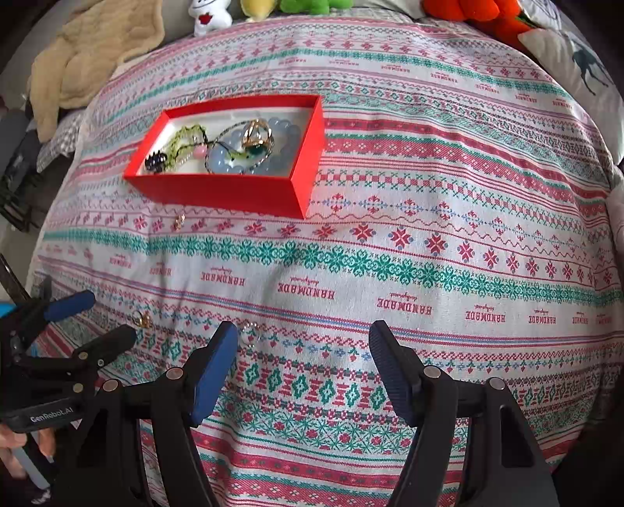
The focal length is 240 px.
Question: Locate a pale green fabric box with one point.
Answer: I don't see a pale green fabric box.

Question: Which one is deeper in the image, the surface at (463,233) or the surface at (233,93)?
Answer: The surface at (233,93).

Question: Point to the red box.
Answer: (218,191)

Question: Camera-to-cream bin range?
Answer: I can't spot any cream bin.

